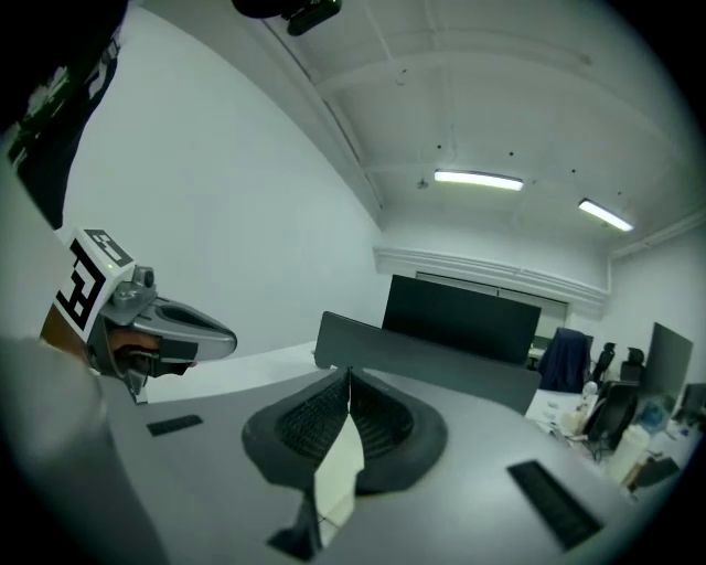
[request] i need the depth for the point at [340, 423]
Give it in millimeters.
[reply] I'd say 90 mm.
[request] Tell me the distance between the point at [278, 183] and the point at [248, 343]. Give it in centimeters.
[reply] Around 134.3 cm.
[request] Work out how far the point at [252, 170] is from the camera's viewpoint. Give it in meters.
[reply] Somewhere near 0.955 m.
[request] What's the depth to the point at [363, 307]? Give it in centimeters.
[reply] Somewhere near 323.7 cm.
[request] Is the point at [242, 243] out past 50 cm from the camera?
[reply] yep
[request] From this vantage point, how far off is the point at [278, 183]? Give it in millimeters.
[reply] The depth is 1184 mm.
